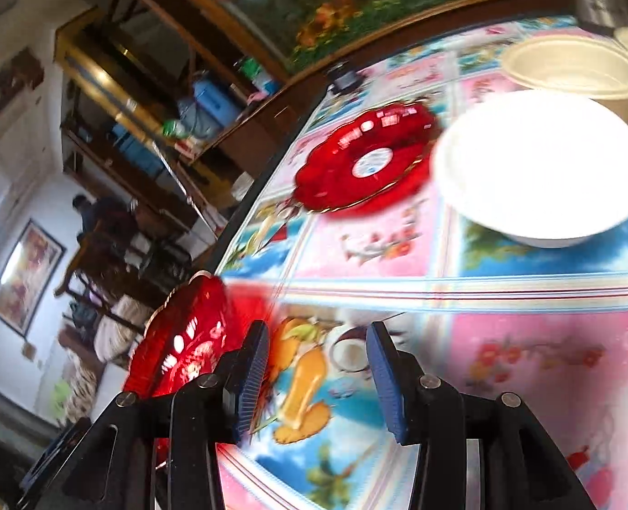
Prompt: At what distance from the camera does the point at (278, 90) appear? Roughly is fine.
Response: Approximately 126 cm

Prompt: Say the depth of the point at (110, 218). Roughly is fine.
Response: Approximately 189 cm

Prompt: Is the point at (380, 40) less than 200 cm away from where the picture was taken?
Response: Yes

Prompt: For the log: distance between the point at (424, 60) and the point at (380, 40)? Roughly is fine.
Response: Approximately 78 cm

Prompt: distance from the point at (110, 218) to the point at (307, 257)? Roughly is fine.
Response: Approximately 237 cm

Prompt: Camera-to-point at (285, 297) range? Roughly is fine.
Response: Approximately 23 cm

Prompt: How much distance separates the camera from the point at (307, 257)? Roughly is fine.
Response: Approximately 24 cm

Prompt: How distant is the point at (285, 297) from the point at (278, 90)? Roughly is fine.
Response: Approximately 136 cm

